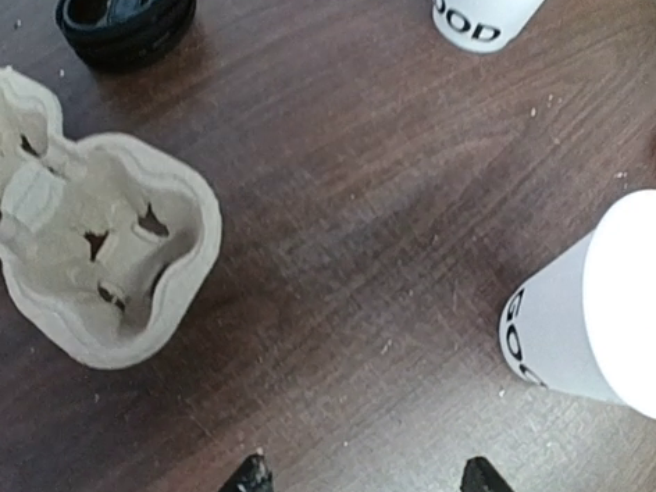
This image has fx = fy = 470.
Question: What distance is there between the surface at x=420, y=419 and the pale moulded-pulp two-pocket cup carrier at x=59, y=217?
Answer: 21.5 centimeters

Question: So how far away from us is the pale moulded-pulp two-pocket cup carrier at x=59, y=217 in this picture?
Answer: 21.7 centimeters

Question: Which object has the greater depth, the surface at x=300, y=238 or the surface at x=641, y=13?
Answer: the surface at x=641, y=13

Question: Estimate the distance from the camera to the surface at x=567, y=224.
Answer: 26.4 centimeters

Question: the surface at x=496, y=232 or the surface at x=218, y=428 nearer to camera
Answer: the surface at x=218, y=428

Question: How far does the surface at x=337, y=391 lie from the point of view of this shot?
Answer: 23.4 centimeters

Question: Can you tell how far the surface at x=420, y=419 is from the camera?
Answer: 23.1 centimeters

